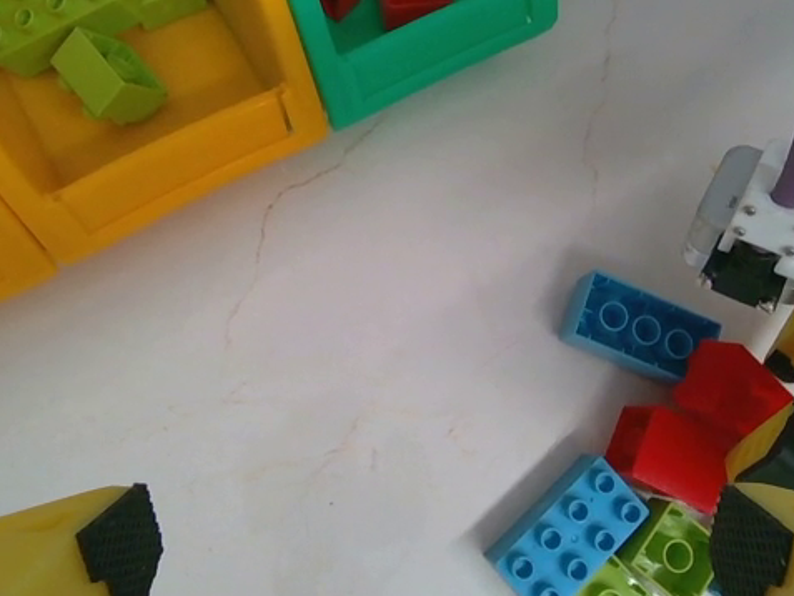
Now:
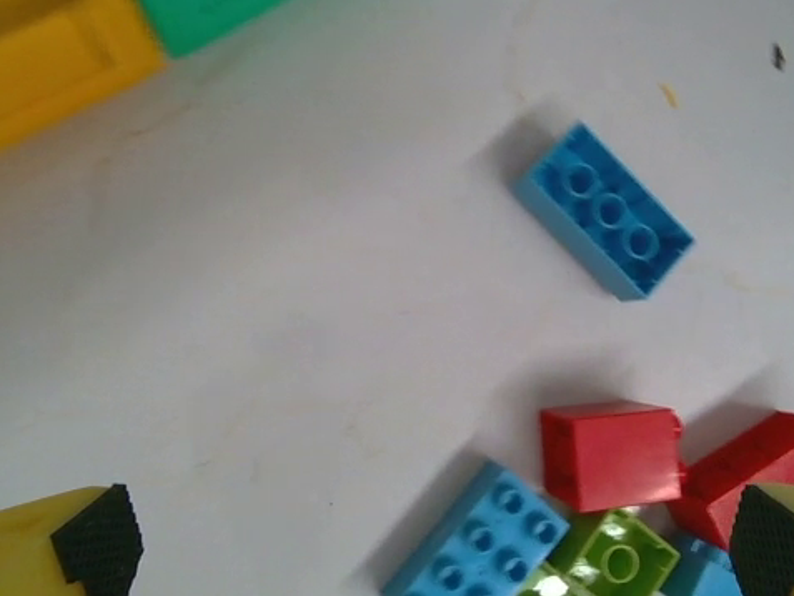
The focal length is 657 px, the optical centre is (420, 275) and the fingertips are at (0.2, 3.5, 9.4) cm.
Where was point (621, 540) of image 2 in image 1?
[678, 535]
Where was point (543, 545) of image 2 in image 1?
[628, 523]
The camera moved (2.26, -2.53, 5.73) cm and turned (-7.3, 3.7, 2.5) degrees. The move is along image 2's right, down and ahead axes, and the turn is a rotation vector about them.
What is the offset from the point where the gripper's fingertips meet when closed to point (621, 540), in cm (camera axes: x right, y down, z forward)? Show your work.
In image 1: (678, 535)
Lens distortion: small
With the camera's turn undone = (678, 535) rotated by (7.3, -3.7, -2.5) degrees = (630, 428)
Parallax in y = 428 - 540 = -112 px
Pixels from centre = 428 - 275 = 153 px
Depth = (focal length * move down - pixels from centre * move ahead) / parallax = (657 * (-2.53) - 153 * 5.73) / (-112) = (-1662.21 - 876.69) / (-112) = -2538.9 / (-112) = 22.7 cm
Right of the camera = (x - centre x) * depth / focal length = (621 - 420) * 22.7 / 657 = 6.9 cm
Down from the camera = (y - centre y) * depth / focal length = (540 - 275) * 22.7 / 657 = 9.2 cm
Offset = (right, down, depth) - fingertips = (6.9, 9.2, 22.7) - (0.2, 3.5, 9.4) = (6.7, 5.7, 13.3) cm
If I closed now, would that point be between the fingertips? no
